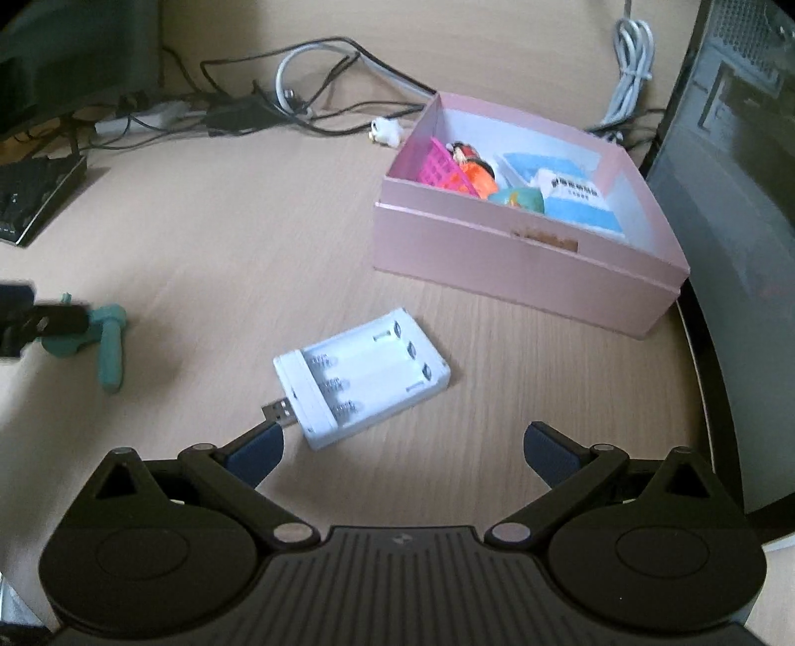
Input: If a sorter got both items wrong, which would it have put in the 'small' bin: the white battery charger or the pink box located at <522, 264>?
A: the pink box B: the white battery charger
Output: A
Input: Which of the blue packet located at <577, 204> or the white battery charger could be slid right, as the camera sees it, without getting any closer to the other?
A: the blue packet B: the white battery charger
Output: A
Input: If the photo is flipped horizontally, on which side of the blue packet located at <577, 204> would the white battery charger appear: left or right?
A: left B: right
Output: B
